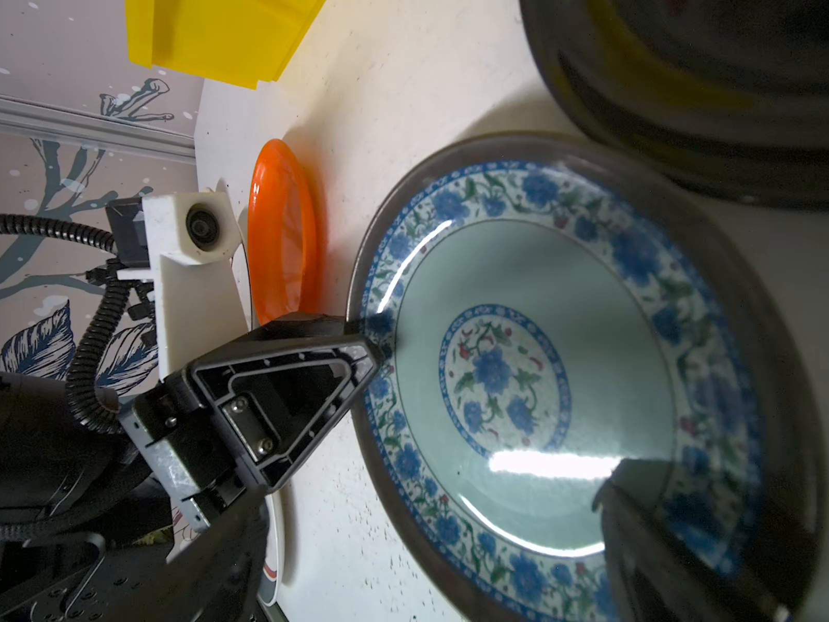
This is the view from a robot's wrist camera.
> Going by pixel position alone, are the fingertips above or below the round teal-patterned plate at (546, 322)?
below
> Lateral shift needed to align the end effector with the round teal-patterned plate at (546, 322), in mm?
34 millimetres to the right
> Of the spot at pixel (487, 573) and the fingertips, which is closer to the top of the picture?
the fingertips
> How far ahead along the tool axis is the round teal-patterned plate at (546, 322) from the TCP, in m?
about 0.032 metres
